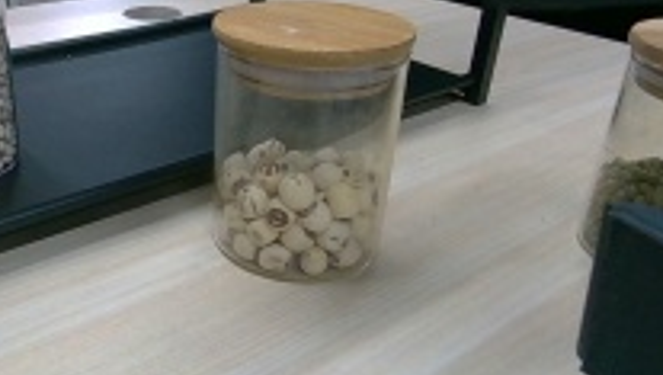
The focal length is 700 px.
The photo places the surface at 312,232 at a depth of 260 millimetres.
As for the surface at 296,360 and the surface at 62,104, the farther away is the surface at 62,104.
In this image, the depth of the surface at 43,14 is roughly 600 millimetres.
